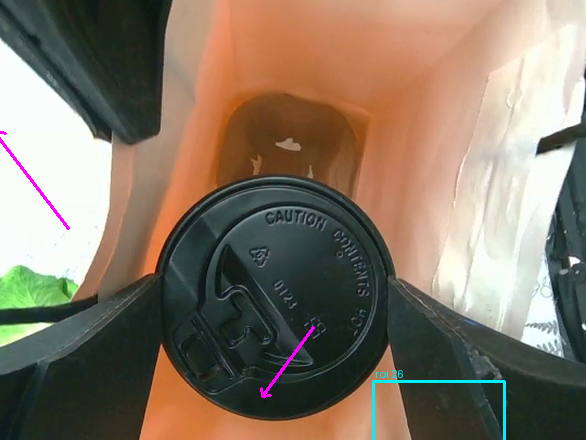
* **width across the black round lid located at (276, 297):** 3.0 inches.
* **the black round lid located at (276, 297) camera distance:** 5.7 inches.
